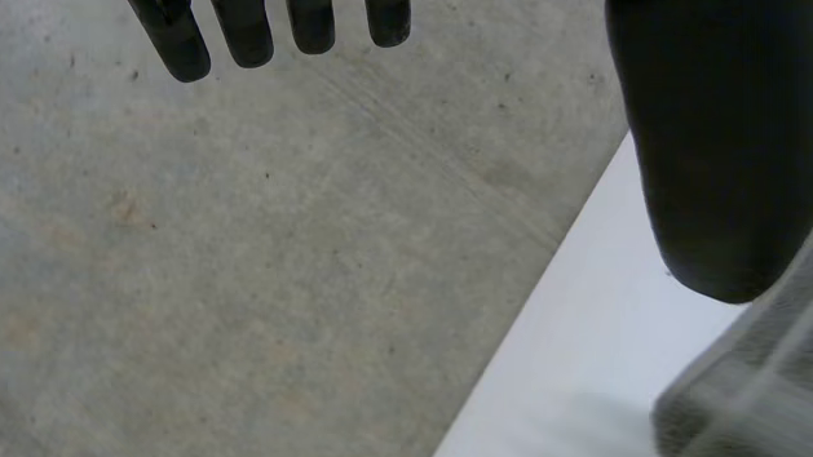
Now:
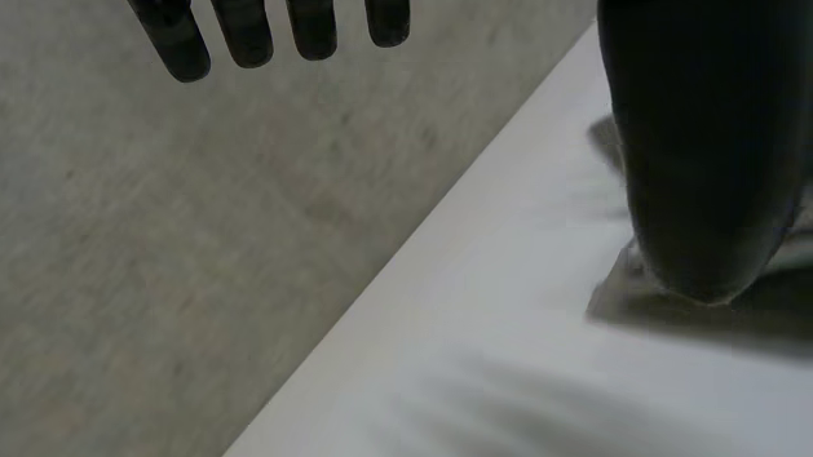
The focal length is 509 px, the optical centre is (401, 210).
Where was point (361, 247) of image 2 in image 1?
[546, 206]
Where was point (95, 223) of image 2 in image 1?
[296, 219]
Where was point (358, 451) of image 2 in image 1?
[642, 405]
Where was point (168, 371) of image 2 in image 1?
[385, 351]
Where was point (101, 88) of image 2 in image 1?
[279, 89]
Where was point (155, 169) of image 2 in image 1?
[339, 158]
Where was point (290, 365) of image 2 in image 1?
[497, 336]
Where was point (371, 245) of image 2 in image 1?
[556, 203]
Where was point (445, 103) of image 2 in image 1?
[606, 41]
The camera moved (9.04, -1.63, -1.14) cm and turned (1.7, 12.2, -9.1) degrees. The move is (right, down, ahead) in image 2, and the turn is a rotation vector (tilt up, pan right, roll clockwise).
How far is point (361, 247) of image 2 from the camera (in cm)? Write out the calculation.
Same point in image 1: (546, 206)
Lens distortion: small
Corrected for the turn = (546, 206) rotated by (-1.7, -12.2, 9.1) degrees = (432, 235)
Shift in x = 432 - 361 = 71 px
Pixels from centre = 432 - 401 = 31 px
Depth = (focal length * move right - pixels from centre * move ahead) / shift = (509 * 9.04 - 31 * (-1.14)) / 71 = (4601.36 - (-35.34)) / 71 = 4636.7 / 71 = 65.3 cm
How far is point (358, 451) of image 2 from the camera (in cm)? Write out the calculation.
Same point in image 1: (642, 405)
Lens distortion: small
Corrected for the turn = (642, 405) rotated by (-1.7, -12.2, 9.1) degrees = (490, 434)
Shift in x = 490 - 358 = 132 px
Pixels from centre = 490 - 401 = 89 px
Depth = (focal length * move right - pixels from centre * move ahead) / shift = (509 * 9.04 - 89 * (-1.14)) / 132 = (4601.36 - (-101.46)) / 132 = 4702.82 / 132 = 35.6 cm
